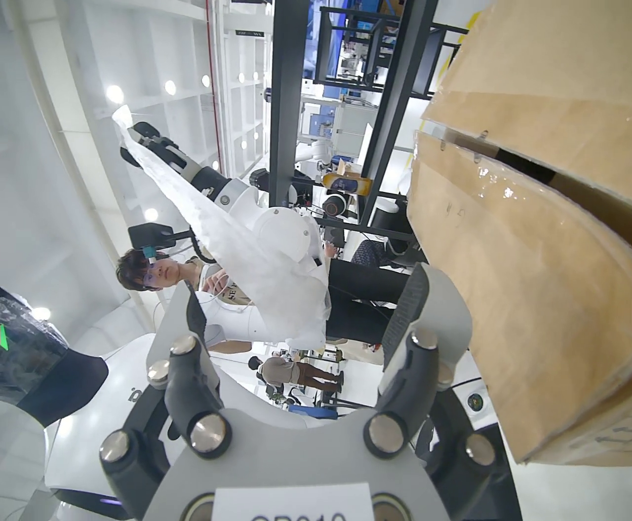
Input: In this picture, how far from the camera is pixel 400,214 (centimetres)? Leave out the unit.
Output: 141.2
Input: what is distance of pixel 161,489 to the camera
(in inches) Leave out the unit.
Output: 2.0
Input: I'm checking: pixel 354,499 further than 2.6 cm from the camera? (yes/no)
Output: yes
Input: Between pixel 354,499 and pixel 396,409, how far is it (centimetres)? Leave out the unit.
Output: 2.3
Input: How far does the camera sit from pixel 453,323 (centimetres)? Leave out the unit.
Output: 8.1
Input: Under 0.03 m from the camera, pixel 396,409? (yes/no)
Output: no
